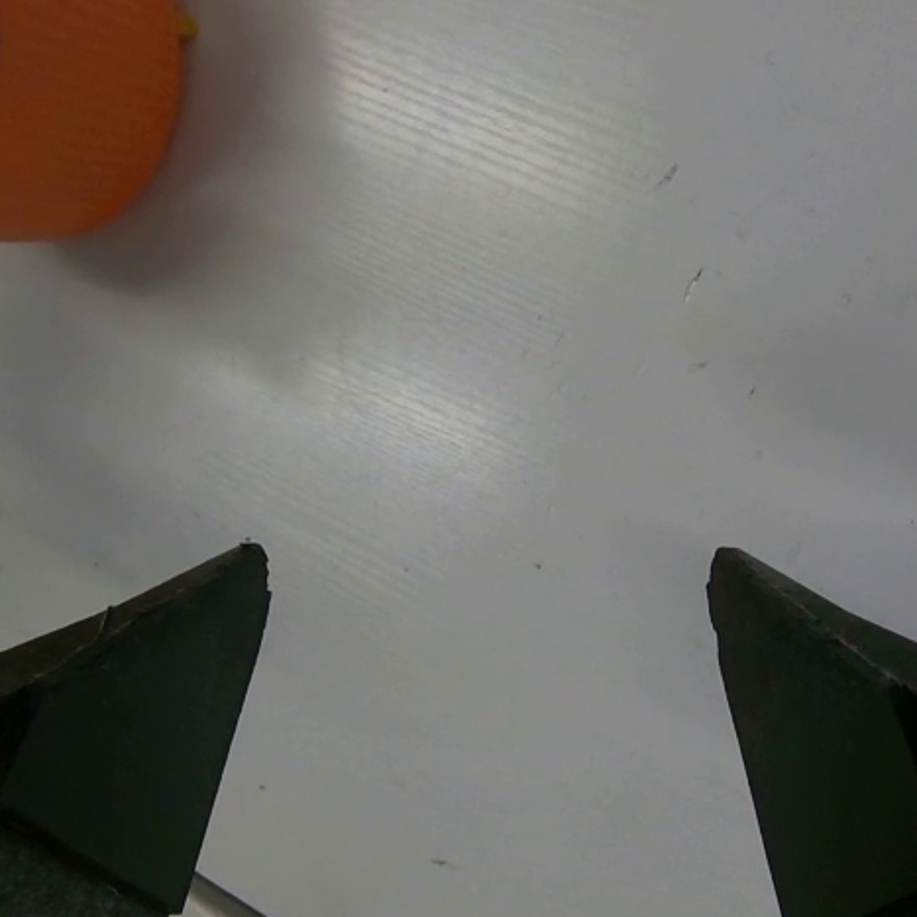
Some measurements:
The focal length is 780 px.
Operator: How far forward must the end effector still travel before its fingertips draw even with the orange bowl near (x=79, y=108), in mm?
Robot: 171 mm
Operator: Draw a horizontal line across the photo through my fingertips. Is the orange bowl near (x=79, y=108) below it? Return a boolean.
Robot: false
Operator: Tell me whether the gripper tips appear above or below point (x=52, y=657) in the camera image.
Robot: above
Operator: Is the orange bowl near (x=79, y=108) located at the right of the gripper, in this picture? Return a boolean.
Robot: false
